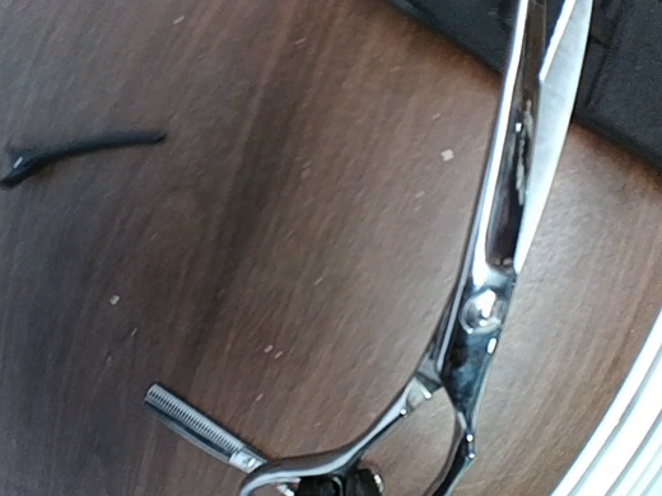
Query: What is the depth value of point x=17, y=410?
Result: 9.4 inches
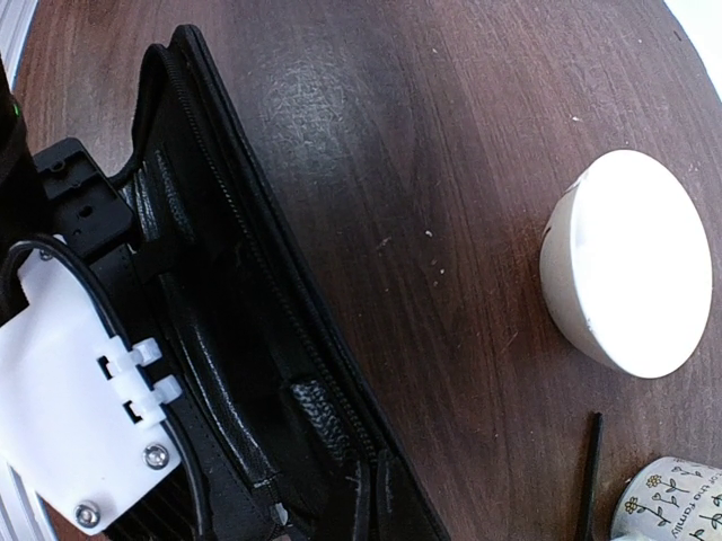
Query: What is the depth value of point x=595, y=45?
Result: 10.1 inches
